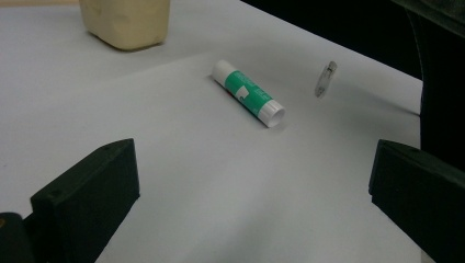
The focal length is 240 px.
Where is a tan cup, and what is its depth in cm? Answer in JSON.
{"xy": [125, 22], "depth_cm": 25.8}
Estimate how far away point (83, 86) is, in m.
0.223
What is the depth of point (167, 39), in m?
0.340
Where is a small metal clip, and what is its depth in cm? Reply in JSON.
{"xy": [326, 80], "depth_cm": 37.1}
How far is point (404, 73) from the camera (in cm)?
49.1
